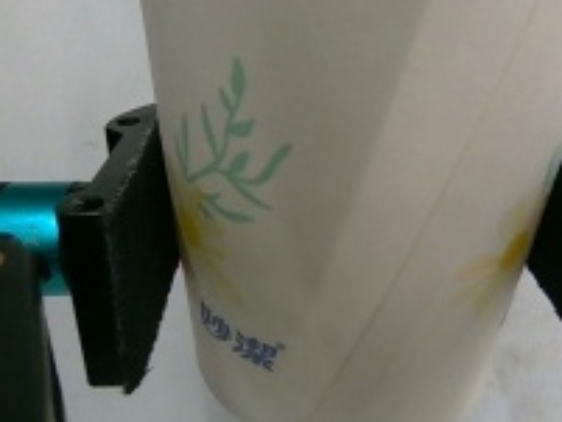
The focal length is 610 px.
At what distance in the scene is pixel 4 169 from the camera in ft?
0.58

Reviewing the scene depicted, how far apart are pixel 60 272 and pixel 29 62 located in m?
0.14

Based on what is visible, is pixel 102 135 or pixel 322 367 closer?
pixel 322 367

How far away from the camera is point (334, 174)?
0.06 metres

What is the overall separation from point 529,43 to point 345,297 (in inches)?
1.33

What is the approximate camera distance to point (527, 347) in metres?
0.17

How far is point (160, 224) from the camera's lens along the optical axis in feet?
0.28

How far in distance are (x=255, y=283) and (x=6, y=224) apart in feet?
0.10

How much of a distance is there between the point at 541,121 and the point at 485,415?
11.6 centimetres

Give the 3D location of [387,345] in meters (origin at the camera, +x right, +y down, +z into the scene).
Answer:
(0.013, 0.016, 0.075)

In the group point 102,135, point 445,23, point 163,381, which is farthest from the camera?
point 102,135

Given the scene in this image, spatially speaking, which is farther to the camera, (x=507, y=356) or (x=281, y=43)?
(x=507, y=356)

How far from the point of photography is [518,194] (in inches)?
2.75

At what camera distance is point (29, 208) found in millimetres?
71

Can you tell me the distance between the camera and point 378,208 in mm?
64

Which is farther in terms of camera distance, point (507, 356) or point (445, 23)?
point (507, 356)

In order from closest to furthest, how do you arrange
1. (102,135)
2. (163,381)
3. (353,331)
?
(353,331) < (163,381) < (102,135)

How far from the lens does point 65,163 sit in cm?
17.8

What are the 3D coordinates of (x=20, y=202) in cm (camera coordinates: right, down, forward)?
(-3.0, -0.1, 7.1)

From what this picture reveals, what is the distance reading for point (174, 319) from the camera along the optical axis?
16.4 centimetres

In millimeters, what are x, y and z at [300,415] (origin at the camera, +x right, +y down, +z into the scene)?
(3, 27, 83)

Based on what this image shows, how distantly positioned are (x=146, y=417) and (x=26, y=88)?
105 millimetres

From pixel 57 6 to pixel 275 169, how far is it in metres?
0.17
